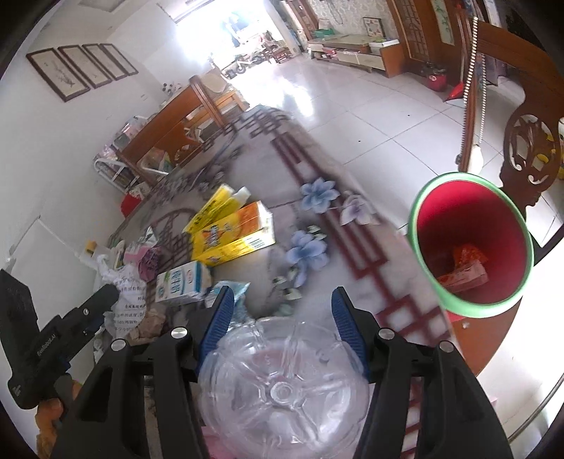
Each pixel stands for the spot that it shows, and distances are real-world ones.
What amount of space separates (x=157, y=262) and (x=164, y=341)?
428mm

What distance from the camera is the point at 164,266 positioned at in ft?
1.36

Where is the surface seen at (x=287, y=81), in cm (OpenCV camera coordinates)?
(7.8, -234.1, 263.3)

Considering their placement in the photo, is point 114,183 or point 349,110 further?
point 349,110

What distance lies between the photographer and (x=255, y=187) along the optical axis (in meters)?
0.39

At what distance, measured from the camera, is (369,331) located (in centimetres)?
8.0

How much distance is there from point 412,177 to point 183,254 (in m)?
1.20

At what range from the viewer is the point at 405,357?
60 mm

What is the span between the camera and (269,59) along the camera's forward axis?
3.62 m

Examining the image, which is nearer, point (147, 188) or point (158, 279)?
point (158, 279)

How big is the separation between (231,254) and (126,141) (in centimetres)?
143.1

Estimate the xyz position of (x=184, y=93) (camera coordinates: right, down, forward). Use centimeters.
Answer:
(-32.1, -47.3, 53.8)

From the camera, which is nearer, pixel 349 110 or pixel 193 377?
pixel 193 377

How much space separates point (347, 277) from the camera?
230 millimetres

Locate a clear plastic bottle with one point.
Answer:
[282, 381]

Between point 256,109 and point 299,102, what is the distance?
75.16 inches

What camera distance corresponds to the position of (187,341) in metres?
0.07

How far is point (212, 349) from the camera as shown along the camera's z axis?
0.08m
